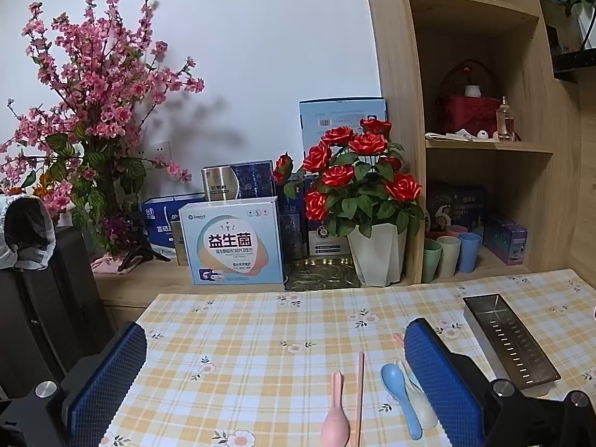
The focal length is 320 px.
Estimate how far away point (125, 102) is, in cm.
81.6
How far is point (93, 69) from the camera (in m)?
0.80
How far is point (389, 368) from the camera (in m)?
0.45
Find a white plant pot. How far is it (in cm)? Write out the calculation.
Pixel: (379, 256)
Endpoints: (353, 259), (404, 251)
Size in the image = √((404 − 353)² + (259 − 251)²) = 52 px
Physical size ≈ 13.0 cm
Depth = focal length × physical size / size in the image = 320 × 13.0 / 52 = 80.0 cm
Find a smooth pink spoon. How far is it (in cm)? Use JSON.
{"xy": [336, 427], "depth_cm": 36.8}
